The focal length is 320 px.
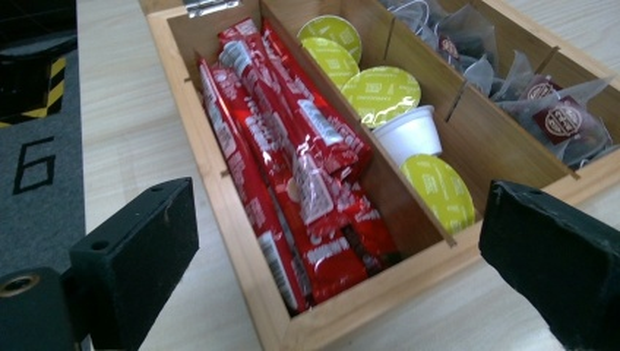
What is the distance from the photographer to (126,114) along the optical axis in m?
0.264

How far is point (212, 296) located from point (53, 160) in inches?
44.32

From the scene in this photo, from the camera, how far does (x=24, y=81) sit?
1195mm

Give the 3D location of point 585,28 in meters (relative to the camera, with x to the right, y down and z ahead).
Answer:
(0.287, -0.154, 0.329)

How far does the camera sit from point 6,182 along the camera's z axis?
95.9cm

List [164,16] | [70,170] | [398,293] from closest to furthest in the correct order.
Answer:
1. [398,293]
2. [164,16]
3. [70,170]

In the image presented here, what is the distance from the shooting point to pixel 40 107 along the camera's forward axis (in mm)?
1127

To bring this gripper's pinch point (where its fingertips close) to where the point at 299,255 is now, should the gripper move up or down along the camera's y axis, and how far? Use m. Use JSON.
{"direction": "down", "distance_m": 0.027}

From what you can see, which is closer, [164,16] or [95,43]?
[164,16]

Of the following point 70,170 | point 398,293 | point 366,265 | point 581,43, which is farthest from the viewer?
point 70,170

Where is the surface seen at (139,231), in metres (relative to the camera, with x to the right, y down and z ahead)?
(-0.036, 0.012, 0.067)

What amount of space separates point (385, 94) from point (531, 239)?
151 mm

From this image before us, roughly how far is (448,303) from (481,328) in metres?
0.020

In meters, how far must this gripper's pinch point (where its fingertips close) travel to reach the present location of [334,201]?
0.013

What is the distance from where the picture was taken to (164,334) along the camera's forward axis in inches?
6.79

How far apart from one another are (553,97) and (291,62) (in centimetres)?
14.8

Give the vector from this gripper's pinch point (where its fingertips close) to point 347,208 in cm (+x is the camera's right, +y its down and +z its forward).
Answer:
(0.5, 0.6, 1.5)

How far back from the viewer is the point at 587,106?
0.598 ft

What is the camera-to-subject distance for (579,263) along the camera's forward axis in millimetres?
61

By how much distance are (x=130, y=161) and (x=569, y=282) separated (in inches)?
10.10

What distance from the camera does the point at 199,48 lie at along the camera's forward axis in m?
0.234

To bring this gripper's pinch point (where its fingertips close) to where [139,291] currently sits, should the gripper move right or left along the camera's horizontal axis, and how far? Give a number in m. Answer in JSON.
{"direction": "left", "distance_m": 0.046}

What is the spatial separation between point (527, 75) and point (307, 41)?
14.8 cm

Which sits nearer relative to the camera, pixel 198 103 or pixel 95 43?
pixel 198 103

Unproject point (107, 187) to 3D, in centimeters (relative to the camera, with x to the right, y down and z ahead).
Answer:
(-14.4, 0.9, 22.5)

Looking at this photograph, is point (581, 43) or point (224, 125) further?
point (581, 43)

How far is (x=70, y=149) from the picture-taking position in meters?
1.025
